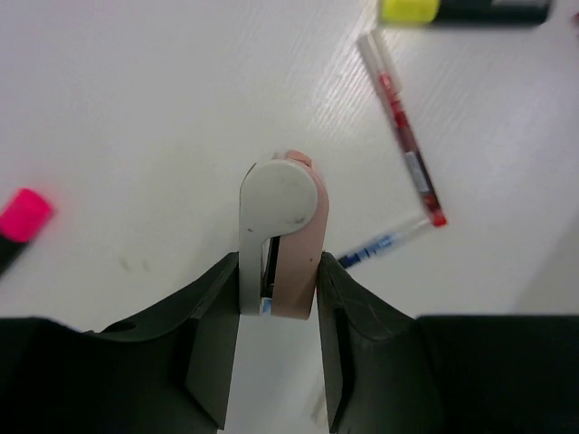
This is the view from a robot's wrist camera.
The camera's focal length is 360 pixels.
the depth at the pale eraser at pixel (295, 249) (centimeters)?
12.9 cm
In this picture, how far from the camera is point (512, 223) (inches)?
10.0 in
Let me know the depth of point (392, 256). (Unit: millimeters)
262 mm
